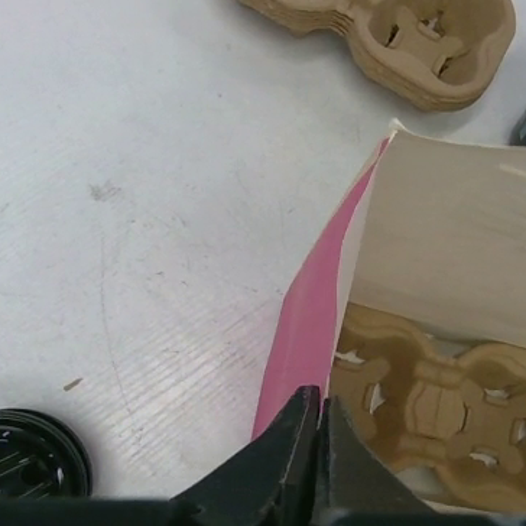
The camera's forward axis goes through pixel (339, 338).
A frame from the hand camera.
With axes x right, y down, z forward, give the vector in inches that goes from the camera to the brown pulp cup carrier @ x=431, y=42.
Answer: (2.7, -8.7, 16.6)
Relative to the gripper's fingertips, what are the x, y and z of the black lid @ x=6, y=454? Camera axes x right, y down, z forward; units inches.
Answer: (-7.1, 1.9, 6.4)
